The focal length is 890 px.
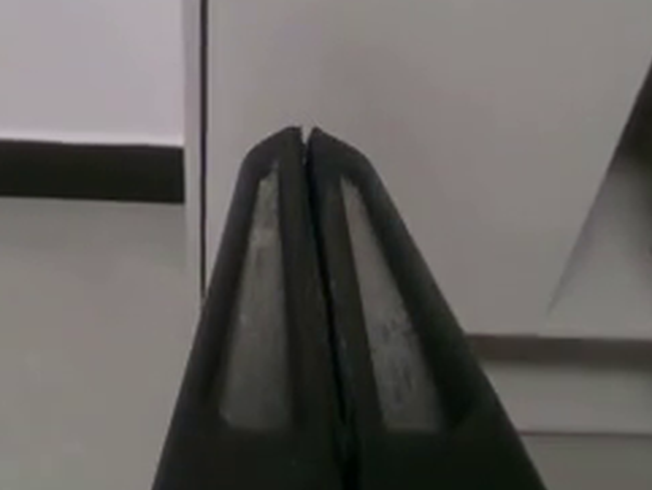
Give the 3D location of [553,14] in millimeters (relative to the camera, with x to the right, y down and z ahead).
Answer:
(127, -132, 512)

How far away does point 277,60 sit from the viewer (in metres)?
0.518

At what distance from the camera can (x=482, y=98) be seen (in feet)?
1.809

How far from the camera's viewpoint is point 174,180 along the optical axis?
92.8 cm

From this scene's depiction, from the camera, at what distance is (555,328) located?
736 millimetres

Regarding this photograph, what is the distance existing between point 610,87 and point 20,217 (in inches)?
24.14

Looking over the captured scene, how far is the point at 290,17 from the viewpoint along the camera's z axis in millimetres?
498

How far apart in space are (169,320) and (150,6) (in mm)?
302

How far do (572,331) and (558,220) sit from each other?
5.47 inches

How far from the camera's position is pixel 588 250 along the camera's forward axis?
2.580ft

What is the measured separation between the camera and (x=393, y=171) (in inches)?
23.18

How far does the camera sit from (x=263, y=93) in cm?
53.5

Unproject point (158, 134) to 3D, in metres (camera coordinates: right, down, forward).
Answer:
(-0.178, -0.116, 0.901)

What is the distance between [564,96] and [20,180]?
1.941 feet

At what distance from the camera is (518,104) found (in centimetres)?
55.7

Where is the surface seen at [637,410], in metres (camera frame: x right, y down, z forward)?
(0.289, 0.155, 0.874)

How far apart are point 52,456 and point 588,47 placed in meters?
0.547

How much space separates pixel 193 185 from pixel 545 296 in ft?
0.952
